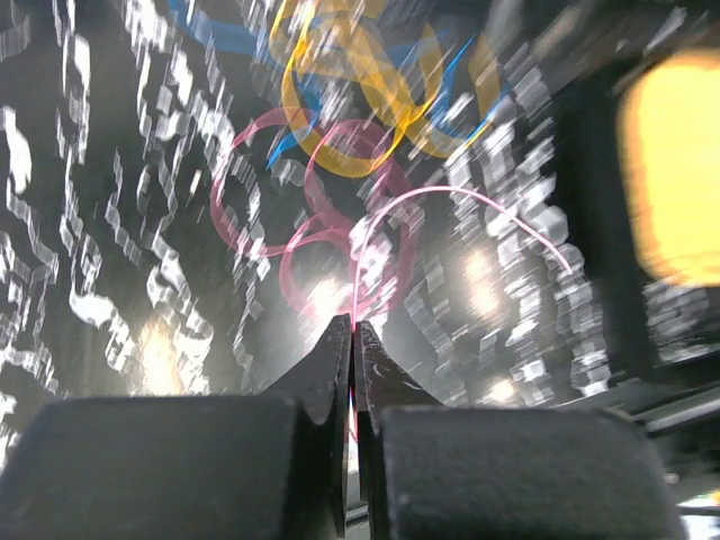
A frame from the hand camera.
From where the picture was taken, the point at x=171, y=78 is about thirty-five centimetres away.
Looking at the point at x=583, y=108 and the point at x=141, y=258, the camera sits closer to the point at x=141, y=258.
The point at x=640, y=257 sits thirty-eight centimetres from the camera.
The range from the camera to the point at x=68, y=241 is thirty-three centimetres.
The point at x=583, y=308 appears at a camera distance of forty-two centimetres.
